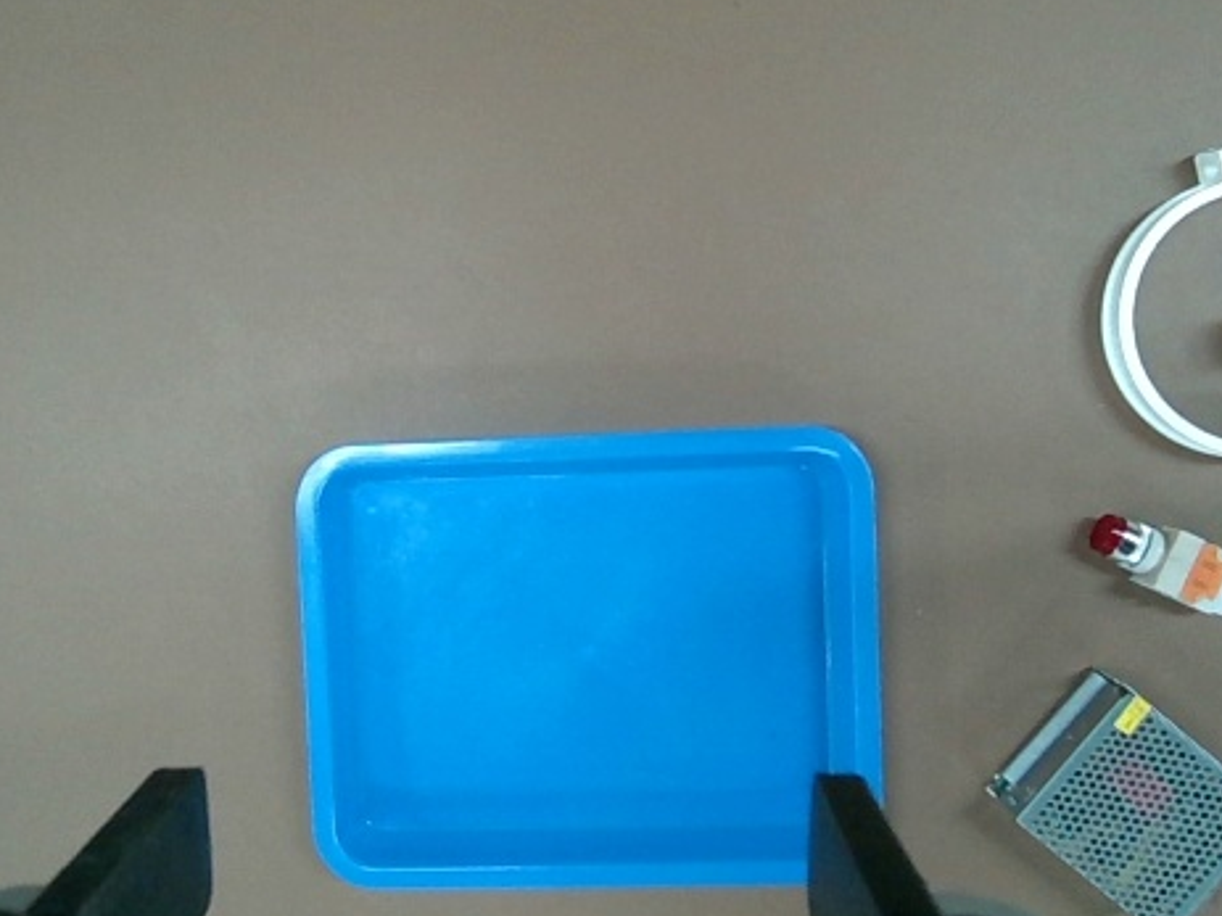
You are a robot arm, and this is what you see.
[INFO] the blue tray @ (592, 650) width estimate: 33.2 cm
